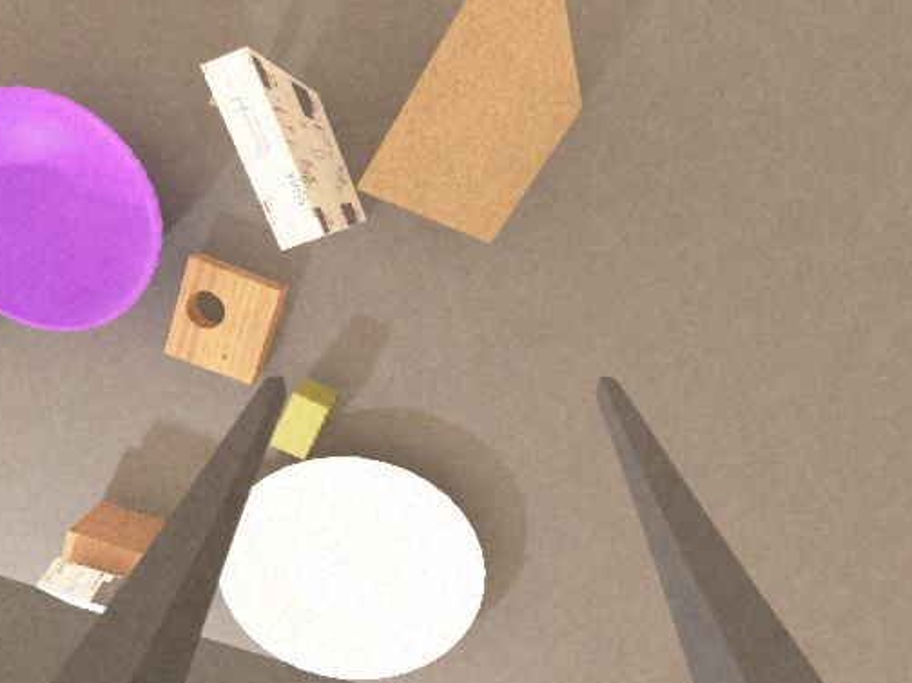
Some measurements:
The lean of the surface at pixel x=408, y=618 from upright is 71 deg.
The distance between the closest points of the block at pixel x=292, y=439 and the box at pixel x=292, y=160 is 12.5 cm.
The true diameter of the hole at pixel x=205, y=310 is 3.0 cm.
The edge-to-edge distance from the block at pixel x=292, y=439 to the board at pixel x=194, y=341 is 3.5 cm.
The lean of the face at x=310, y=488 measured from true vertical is 69 deg.
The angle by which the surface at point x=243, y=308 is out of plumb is 90 deg.
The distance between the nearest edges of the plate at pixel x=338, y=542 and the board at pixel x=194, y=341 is 7.6 cm.
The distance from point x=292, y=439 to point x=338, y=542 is 12.7 cm.
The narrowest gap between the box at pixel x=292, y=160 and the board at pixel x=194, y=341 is 6.1 cm.
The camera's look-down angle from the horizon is 72 deg.
